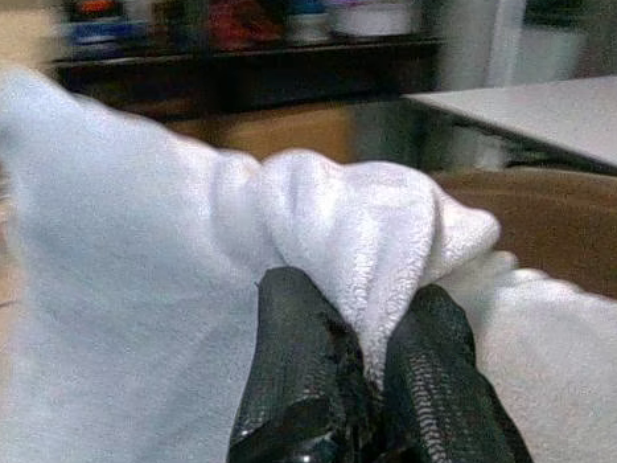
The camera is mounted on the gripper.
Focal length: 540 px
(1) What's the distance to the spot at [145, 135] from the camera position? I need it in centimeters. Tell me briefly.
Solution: The spot at [145, 135] has a depth from the camera of 13.1 cm.
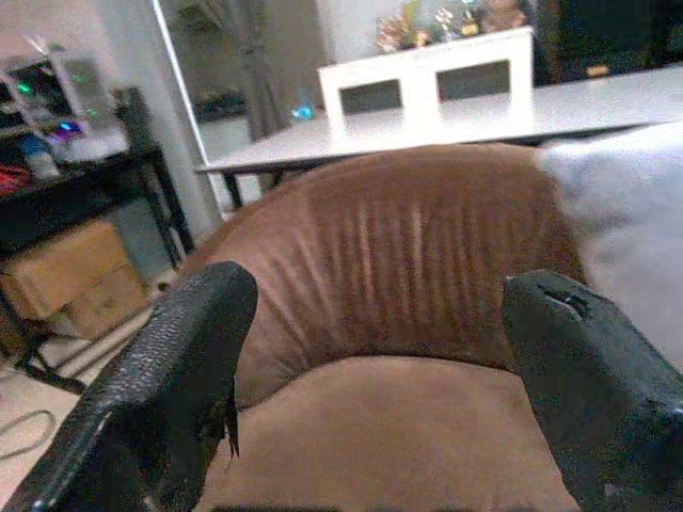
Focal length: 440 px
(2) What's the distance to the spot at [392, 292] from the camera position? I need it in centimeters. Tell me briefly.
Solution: The spot at [392, 292] has a depth from the camera of 80.5 cm.
